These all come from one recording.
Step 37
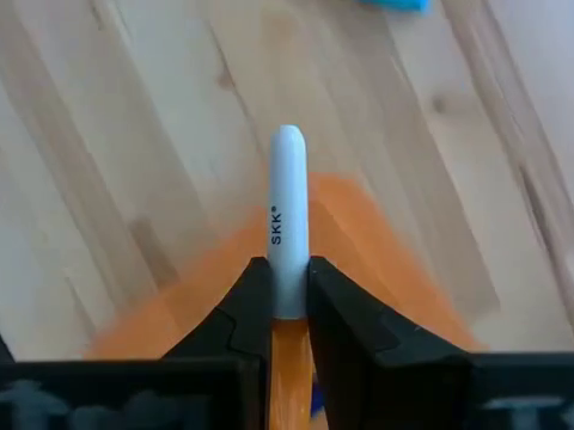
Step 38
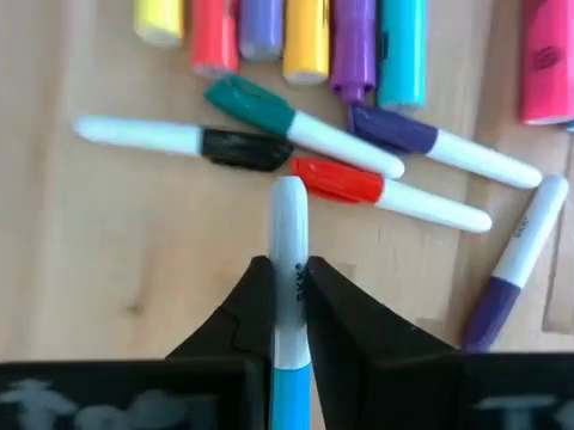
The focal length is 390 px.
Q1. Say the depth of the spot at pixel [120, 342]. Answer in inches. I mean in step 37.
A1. About 9 inches from the camera.

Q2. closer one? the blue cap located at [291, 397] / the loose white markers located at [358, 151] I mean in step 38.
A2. The blue cap, I think.

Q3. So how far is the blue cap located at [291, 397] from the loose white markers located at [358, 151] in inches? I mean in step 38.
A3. Estimated: 4 inches.

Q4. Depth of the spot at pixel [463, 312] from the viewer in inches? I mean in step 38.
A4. Close to 7 inches.

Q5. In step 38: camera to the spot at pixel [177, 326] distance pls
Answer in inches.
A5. Depth: 6 inches.

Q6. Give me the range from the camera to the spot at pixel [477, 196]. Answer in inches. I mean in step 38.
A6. 7 inches or so.

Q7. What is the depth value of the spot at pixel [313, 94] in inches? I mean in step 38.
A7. 7 inches from the camera.

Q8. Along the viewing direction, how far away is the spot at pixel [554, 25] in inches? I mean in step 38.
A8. It's 6 inches away.

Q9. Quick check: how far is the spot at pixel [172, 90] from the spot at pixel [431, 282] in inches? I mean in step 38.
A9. I get 5 inches.

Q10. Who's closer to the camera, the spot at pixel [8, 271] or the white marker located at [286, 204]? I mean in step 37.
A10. The white marker located at [286, 204], by the look of it.

